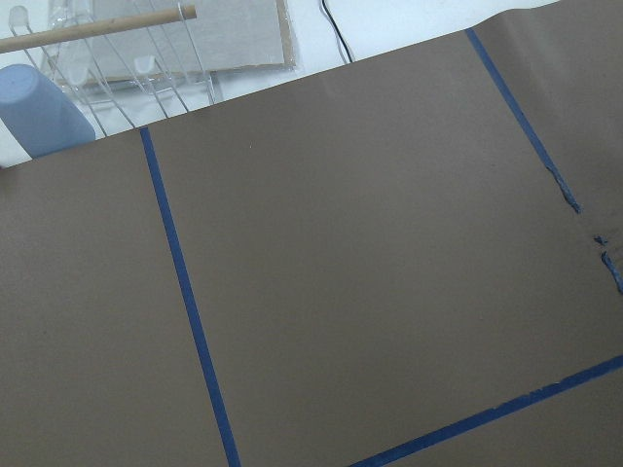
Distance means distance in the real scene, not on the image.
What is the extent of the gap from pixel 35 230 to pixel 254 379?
0.278m

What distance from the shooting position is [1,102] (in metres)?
0.445

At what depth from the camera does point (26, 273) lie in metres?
0.455

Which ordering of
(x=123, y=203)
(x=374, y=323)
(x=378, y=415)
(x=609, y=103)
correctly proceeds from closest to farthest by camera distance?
1. (x=378, y=415)
2. (x=374, y=323)
3. (x=123, y=203)
4. (x=609, y=103)

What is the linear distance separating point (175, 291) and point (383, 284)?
0.673 ft

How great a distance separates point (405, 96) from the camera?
51.8 centimetres

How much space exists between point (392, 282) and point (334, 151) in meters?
0.157

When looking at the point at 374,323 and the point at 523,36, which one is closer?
the point at 374,323

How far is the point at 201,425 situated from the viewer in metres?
0.407

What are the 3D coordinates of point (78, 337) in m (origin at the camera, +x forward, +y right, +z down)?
(0.434, -0.224, 0.097)

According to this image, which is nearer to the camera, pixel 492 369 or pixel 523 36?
pixel 492 369

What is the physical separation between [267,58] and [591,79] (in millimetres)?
407

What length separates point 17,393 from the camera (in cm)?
41.7

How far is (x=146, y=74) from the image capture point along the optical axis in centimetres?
46.2

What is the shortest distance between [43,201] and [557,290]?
0.535 meters

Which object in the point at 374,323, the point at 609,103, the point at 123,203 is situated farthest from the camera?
the point at 609,103

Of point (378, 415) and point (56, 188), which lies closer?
point (378, 415)

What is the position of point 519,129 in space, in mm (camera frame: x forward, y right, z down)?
(503, 230, -118)

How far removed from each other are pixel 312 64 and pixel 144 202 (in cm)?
31.8

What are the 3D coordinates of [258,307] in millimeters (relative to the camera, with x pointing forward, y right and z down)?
(442, -52, 70)

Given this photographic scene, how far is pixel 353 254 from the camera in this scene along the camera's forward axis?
1.503ft

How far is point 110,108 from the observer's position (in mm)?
596

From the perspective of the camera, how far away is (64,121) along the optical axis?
0.495 m
